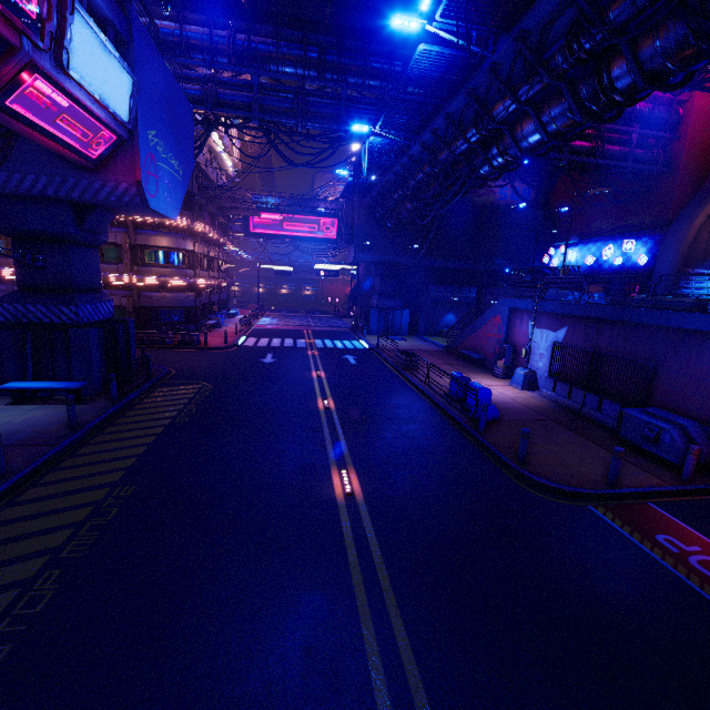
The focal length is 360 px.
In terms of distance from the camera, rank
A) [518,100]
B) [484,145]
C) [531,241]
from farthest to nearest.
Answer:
1. [531,241]
2. [484,145]
3. [518,100]

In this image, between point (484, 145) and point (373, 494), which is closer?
point (373, 494)

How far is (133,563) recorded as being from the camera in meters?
6.41

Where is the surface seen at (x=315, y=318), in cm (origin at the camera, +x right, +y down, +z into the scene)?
(-563, -515, 5072)

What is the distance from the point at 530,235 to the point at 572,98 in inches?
1128

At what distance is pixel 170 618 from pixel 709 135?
38686mm

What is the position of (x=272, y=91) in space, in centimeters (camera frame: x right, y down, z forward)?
(-490, -1563, 2106)

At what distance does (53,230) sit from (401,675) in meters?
17.1

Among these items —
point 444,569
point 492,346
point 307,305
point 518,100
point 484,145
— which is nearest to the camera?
point 444,569

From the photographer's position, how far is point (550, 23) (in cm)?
955

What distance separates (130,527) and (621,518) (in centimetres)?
1109

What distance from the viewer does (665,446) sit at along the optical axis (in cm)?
1084

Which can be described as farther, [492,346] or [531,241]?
[531,241]

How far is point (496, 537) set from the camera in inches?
300

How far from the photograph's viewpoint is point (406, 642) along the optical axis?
525 cm

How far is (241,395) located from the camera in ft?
52.1

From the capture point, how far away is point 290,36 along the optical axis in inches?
794

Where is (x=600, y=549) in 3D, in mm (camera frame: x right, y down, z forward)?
(5140, 4073, 7426)

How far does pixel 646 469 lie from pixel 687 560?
13.0 feet

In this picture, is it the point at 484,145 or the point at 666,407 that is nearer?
the point at 666,407

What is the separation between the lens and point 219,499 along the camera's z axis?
836cm

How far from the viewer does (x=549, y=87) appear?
10.9 metres

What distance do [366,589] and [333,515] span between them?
81.7 inches
